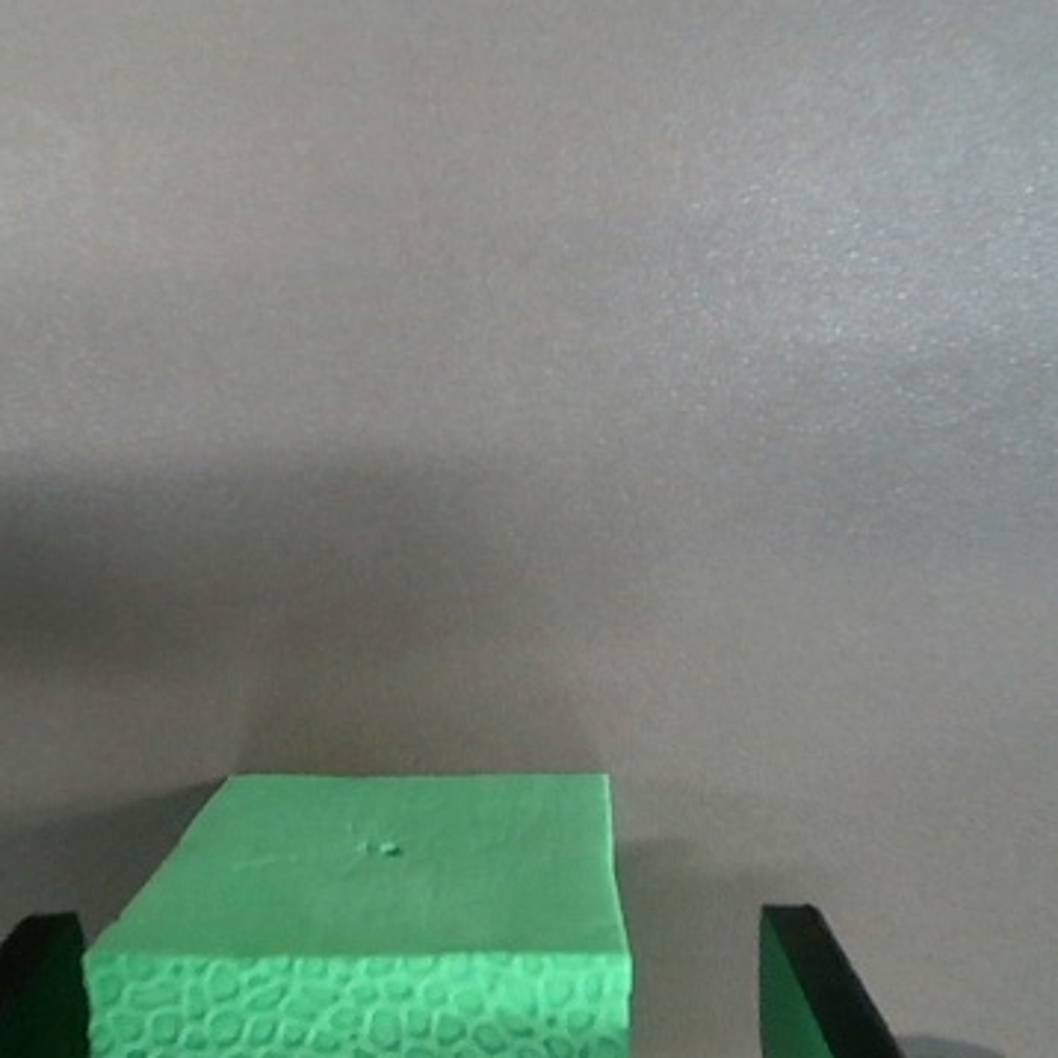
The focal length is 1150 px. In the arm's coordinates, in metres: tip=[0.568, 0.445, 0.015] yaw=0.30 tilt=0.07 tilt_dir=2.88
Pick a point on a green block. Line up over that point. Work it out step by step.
Green block: pixel (359, 994)
Spot straight below the gripper: (425, 929)
Gap right in the picture ≈ -0.002 m
Gap up in the picture ≈ 0.015 m (measured parallel to the ground, though from here the point appears below the landing spot)
Picture right, in the arm's axes = (cos(yaw), sin(yaw)) = (cos(0.30), sin(0.30)) = (0.955, 0.296)
Picture up, in the arm's axes = (-sin(yaw), cos(yaw)) = (-0.296, 0.955)
Move = gap right × picture right + gap up × picture up = -0.002 × (0.955, 0.296) + 0.015 × (-0.296, 0.955) = (-0.006, 0.014) m
Goal = tip + move = (0.568, 0.445) + (-0.006, 0.014) = (0.562, 0.459) m
Length of the move = √((-0.006)² + 0.014²) = 0.015 m
Lined up before moving (within 0.02 m)? 0.015 < 0.02, so yes
